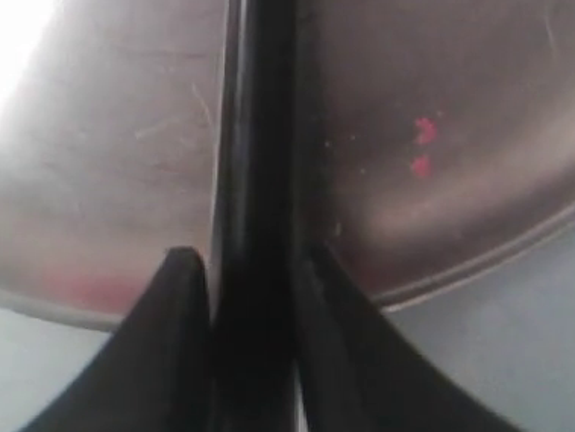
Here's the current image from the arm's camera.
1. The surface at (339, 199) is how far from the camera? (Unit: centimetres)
14.3
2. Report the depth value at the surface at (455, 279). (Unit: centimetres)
14.3
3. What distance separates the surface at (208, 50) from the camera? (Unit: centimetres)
14.5
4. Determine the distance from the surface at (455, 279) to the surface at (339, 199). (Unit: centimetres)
2.6
